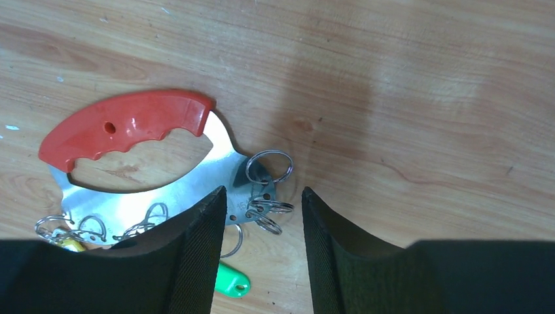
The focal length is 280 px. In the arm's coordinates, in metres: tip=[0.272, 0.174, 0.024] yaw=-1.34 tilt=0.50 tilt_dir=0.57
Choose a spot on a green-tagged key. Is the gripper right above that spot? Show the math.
Green-tagged key: pixel (232, 280)
Where the gripper would land: (265, 188)
Offset right in the picture ≈ -0.024 m
Offset up in the picture ≈ -0.075 m
Picture right, in the arm's axes = (cos(yaw), sin(yaw)) = (cos(-1.34), sin(-1.34)) = (0.229, -0.973)
Picture up, in the arm's axes = (-sin(yaw), cos(yaw)) = (0.973, 0.229)
Move = offset right × picture right + offset up × picture up = -0.024 × (0.229, -0.973) + (-0.075) × (0.973, 0.229) = (-0.078, 0.006) m
New position = tip + move = (0.272, 0.174) + (-0.078, 0.006) = (0.194, 0.180) m
Distance to move = √((-0.078)² + 0.006²) = 0.078 m
Lined up (within 0.02 m)? 0.078 ≥ 0.02, so no
